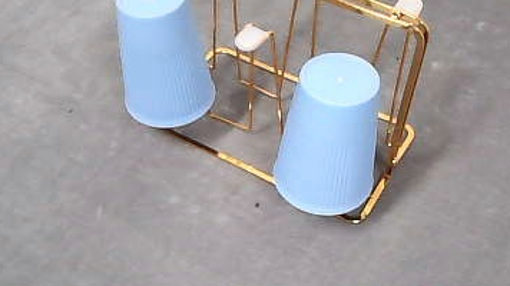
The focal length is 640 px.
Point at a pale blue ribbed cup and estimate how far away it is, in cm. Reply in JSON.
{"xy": [165, 69], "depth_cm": 51.7}
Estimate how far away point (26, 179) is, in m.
0.58
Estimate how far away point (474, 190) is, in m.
0.57
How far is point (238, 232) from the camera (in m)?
0.55
